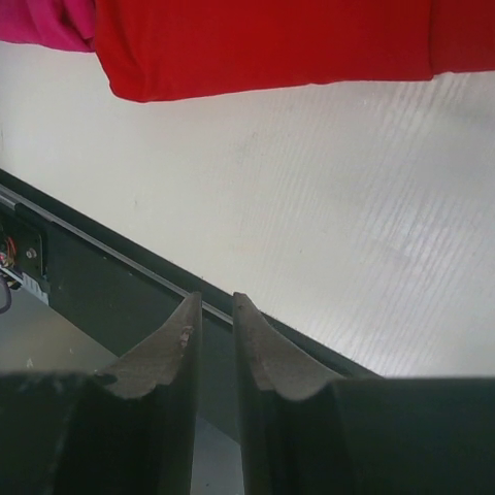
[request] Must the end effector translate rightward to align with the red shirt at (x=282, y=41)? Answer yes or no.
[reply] yes
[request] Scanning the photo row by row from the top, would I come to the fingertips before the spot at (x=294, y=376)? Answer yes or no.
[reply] yes
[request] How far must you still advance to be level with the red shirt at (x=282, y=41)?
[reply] 16 centimetres
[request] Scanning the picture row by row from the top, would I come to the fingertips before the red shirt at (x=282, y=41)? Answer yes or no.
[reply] no
